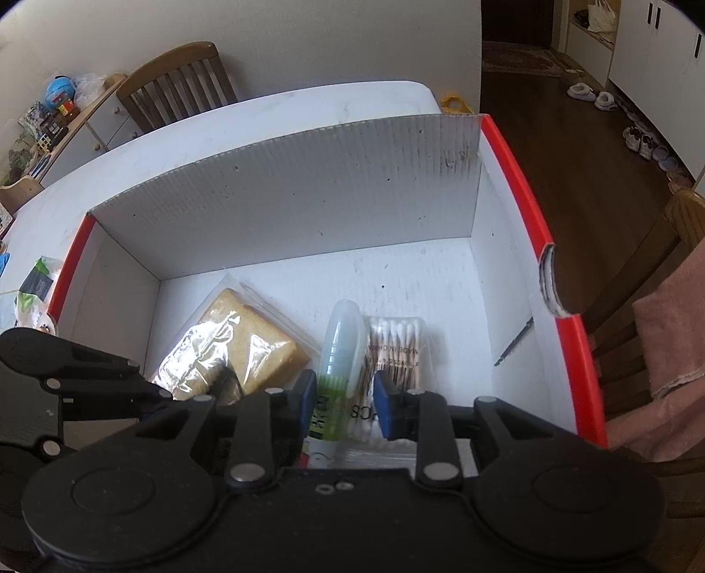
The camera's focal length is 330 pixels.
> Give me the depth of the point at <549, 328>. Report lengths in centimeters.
10.1 cm.
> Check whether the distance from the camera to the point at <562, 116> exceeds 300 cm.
No.
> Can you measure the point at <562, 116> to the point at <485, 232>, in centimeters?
192.3 cm.
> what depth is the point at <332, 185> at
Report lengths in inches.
7.5 in.
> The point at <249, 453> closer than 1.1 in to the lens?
No.
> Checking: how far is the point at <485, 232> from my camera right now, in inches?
7.2 in.
